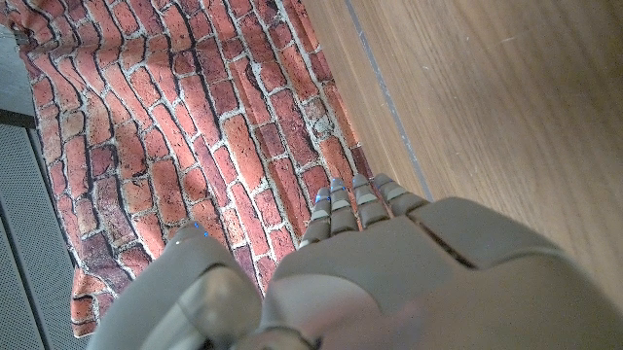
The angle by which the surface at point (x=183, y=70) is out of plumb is 11 deg.
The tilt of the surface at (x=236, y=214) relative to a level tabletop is 60 deg.
